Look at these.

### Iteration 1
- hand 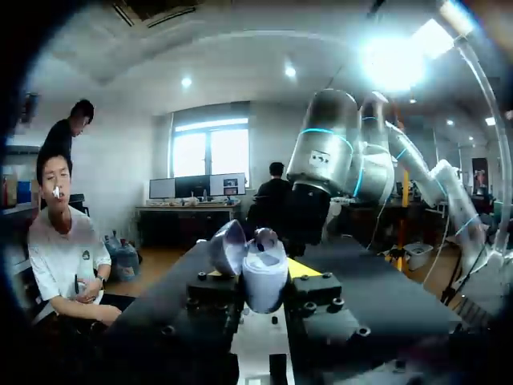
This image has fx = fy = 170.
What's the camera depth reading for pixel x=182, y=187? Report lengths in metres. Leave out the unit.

2.54

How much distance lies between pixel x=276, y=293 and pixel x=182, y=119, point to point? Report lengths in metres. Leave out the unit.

3.58

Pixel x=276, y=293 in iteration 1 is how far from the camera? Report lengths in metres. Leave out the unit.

0.07

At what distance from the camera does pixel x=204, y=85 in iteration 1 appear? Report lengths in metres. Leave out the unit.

2.12


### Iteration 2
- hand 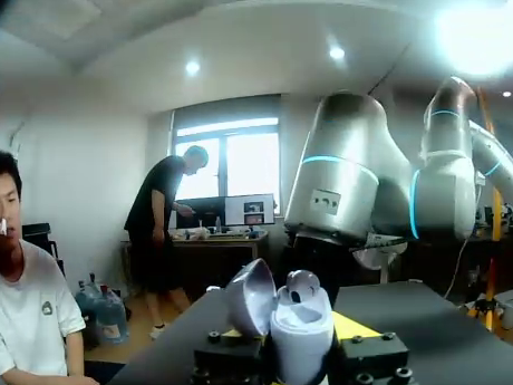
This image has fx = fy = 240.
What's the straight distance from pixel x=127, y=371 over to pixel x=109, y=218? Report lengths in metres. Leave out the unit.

2.61

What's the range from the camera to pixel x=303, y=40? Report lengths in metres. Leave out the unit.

1.93

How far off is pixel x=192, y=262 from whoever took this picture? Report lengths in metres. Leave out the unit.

2.97


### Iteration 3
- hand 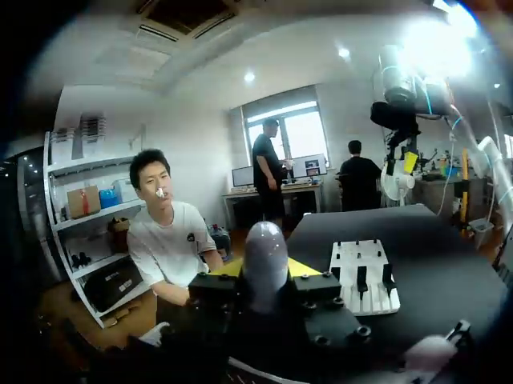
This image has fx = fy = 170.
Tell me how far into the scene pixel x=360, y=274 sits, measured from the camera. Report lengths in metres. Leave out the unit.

0.28

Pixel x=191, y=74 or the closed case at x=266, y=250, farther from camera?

pixel x=191, y=74

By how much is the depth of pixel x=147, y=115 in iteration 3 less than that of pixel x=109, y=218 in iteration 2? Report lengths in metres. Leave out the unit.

0.63

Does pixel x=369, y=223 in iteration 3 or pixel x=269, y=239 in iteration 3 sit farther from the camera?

pixel x=369, y=223 in iteration 3

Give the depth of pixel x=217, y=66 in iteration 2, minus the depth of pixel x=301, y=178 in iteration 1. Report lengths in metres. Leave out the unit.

2.11

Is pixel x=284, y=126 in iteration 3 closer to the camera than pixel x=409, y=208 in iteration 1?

no

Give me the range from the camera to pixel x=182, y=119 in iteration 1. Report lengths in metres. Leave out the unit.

2.84

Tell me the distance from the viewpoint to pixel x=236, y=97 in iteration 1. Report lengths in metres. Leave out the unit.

2.57

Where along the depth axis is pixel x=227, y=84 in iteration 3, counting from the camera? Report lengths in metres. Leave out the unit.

2.29

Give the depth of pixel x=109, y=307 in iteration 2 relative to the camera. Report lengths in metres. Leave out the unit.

1.45

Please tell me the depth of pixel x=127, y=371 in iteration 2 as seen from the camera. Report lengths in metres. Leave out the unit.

0.27

